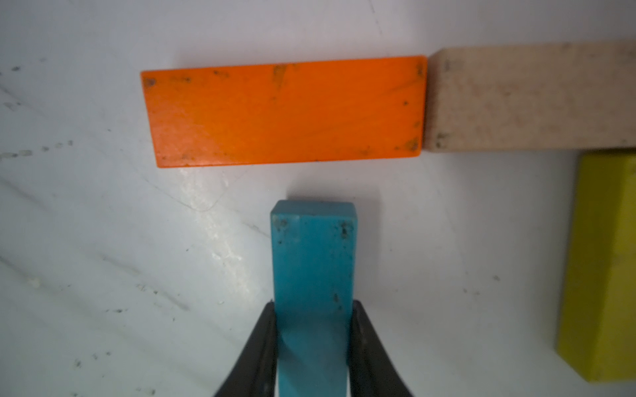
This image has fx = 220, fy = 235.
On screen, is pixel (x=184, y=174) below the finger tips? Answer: Nope.
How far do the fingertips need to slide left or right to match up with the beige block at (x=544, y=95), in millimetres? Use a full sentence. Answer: To be in line with the beige block at (x=544, y=95), the fingertips should slide 71 mm to the right.
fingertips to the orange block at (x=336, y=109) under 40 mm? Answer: Nope.
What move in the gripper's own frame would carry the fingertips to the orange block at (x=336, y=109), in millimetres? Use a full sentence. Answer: It's 7 mm to the right, 78 mm up and 11 mm forward.
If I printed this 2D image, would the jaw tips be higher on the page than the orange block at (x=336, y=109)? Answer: Nope.
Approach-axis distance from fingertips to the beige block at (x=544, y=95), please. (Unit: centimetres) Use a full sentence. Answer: The beige block at (x=544, y=95) lies ahead of the gripper tips, along the gripper axis, by 1.0 cm.
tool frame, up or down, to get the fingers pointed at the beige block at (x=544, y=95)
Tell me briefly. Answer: Move the gripper up.
